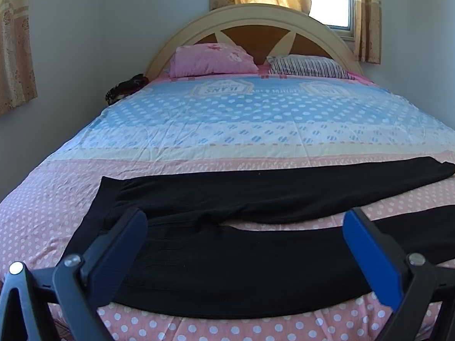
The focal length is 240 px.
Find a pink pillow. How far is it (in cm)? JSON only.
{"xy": [195, 60], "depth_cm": 149.3}
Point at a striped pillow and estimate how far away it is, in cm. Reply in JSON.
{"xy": [300, 65], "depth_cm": 162.7}
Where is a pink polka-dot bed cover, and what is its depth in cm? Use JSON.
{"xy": [216, 122], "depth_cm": 77.7}
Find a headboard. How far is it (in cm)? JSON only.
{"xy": [266, 30], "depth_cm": 179.0}
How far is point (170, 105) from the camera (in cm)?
98.0
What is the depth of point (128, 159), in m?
0.564
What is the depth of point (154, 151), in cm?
60.5
